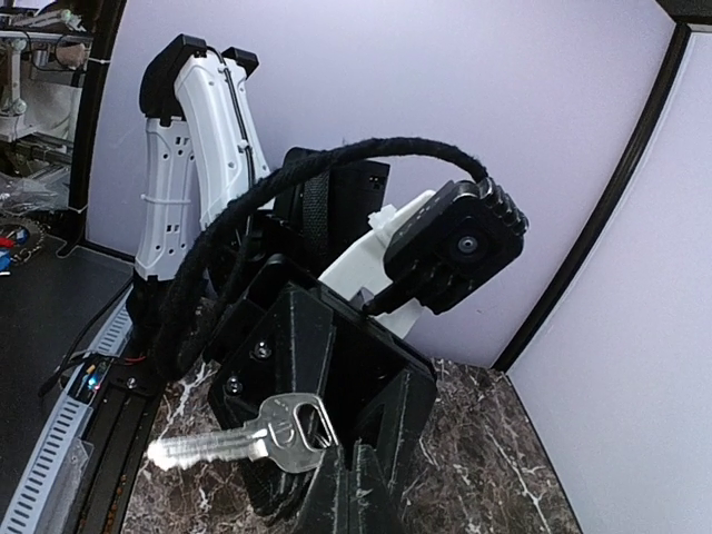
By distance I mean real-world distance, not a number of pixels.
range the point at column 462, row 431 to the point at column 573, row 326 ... 35 cm.
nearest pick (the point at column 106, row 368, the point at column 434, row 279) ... The point at column 434, row 279.
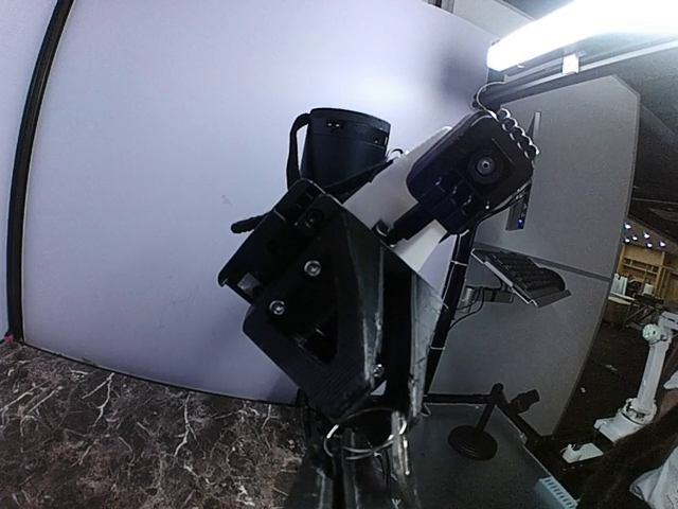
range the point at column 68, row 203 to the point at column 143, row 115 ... 26 cm.
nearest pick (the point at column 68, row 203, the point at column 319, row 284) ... The point at column 319, row 284.
